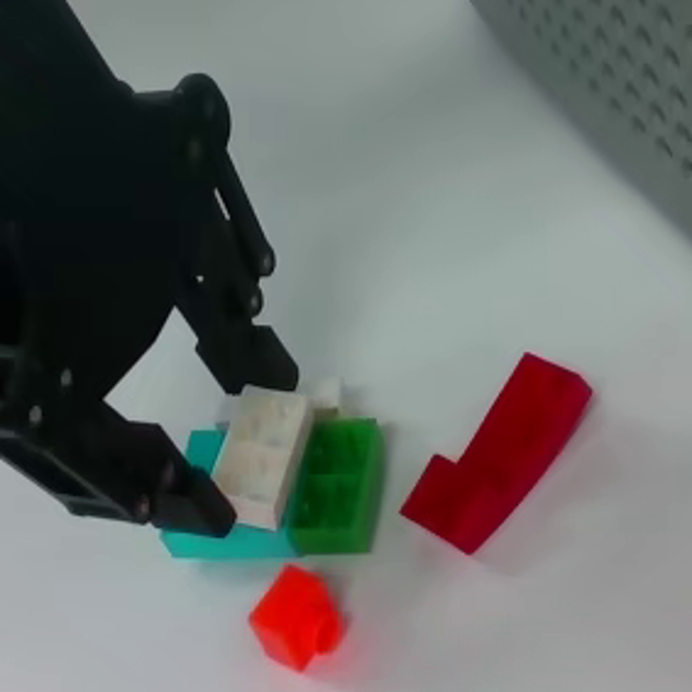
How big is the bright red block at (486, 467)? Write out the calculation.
Real size ≈ 4.8 cm
Opposite edges: (433, 531), (569, 371)
Apparent size = √((569 − 433)² + (531 − 371)²) = 210 px
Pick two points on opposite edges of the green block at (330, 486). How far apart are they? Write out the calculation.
Real size ≈ 1.9 cm
Opposite edges: (297, 486), (380, 486)
Apparent size = 380 − 297 = 83 px
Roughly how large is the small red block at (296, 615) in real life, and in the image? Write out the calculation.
Real size ≈ 1.7 cm
Opposite edges: (259, 641), (328, 595)
Apparent size = √((328 − 259)² + (641 − 595)²) = 83 px
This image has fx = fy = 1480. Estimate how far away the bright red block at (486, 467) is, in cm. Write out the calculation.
Depth = focal length × real size / apparent size = 1480 × 4.8 / 210 = 33.8 cm
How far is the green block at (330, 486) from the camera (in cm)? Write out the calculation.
Depth = focal length × real size / apparent size = 1480 × 1.9 / 83 = 33.9 cm
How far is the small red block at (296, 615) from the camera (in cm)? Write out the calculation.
Depth = focal length × real size / apparent size = 1480 × 1.7 / 83 = 30.3 cm
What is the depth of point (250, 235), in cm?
33.7
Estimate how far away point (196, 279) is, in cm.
32.2
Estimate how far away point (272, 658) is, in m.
0.321
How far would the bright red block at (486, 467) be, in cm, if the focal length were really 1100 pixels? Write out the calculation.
Depth = focal length × real size / apparent size = 1100 × 4.8 / 210 = 25.1 cm
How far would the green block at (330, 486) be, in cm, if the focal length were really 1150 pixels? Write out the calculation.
Depth = focal length × real size / apparent size = 1150 × 1.9 / 83 = 26.3 cm
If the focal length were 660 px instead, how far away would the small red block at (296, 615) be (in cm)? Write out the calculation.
Depth = focal length × real size / apparent size = 660 × 1.7 / 83 = 13.5 cm
